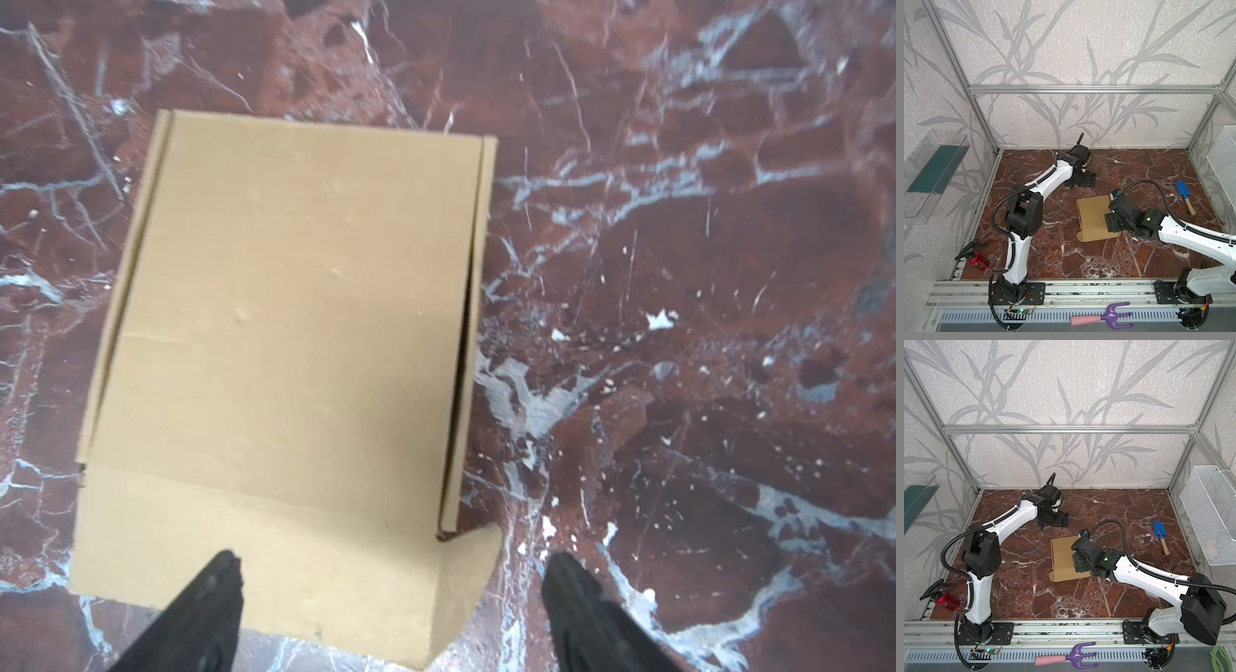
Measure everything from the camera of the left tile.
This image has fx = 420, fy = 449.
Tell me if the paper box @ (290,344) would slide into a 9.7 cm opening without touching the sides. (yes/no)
no
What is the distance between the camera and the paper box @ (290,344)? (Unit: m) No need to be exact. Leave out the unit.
0.17
